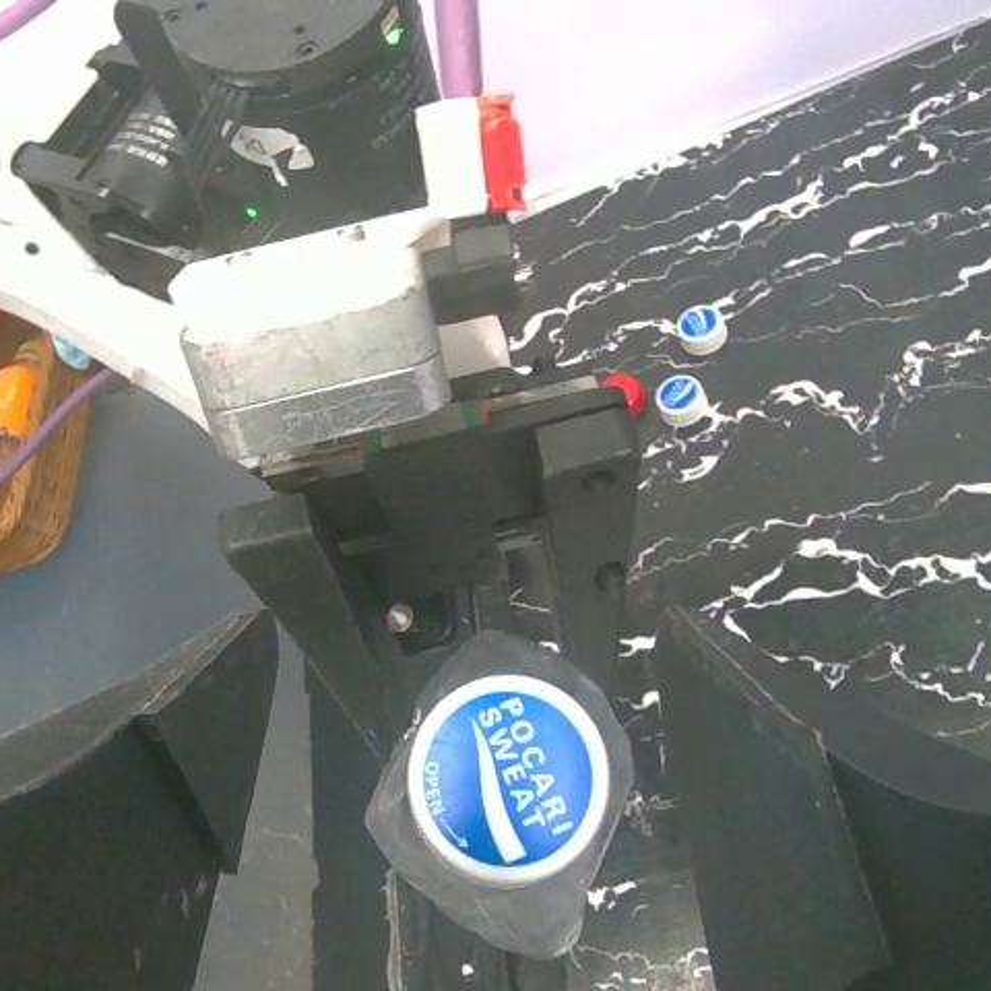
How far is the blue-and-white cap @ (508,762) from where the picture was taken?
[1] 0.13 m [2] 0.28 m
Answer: [1] 0.13 m
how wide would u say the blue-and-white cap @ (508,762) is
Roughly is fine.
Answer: 0.03 m
